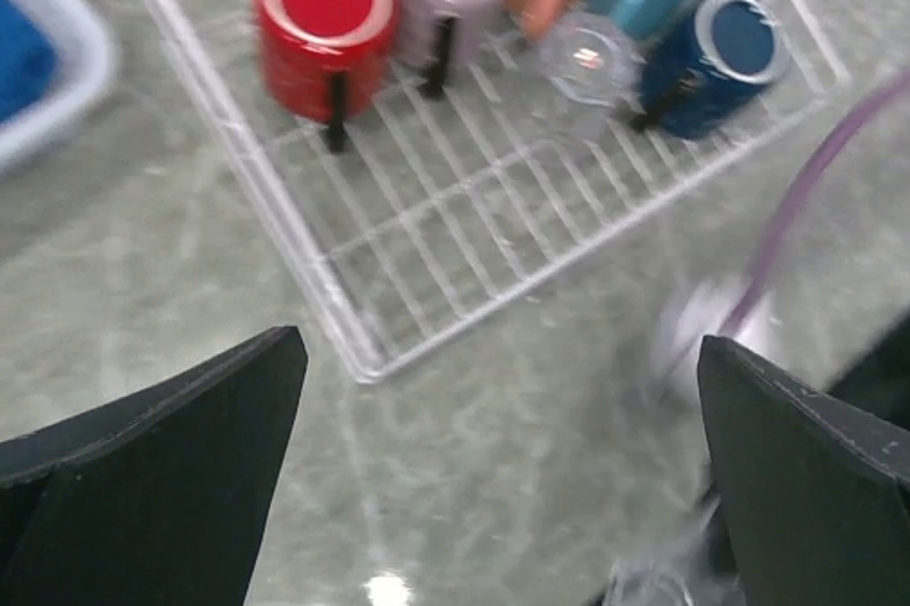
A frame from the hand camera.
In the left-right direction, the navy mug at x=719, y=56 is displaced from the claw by 0.136 meters right.
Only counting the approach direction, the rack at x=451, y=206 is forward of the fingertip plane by 0.302 meters.
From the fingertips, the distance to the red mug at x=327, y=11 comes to 0.333 meters.
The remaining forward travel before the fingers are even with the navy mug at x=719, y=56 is 0.346 meters.
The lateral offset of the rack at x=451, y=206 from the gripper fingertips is 0.057 meters left.
